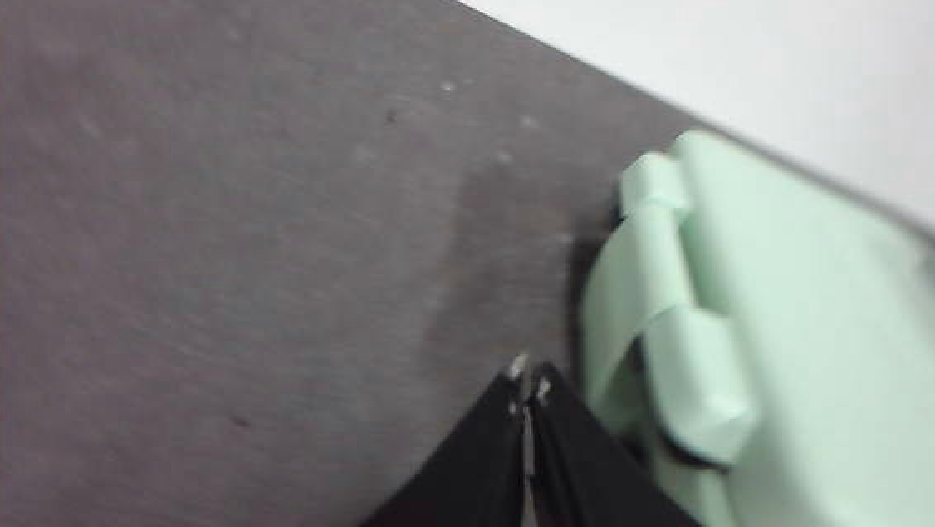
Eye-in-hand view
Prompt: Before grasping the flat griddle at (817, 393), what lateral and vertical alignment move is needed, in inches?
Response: right by 3.6 inches / down by 2.7 inches

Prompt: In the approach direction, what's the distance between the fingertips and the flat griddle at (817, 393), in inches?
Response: 4.0 inches

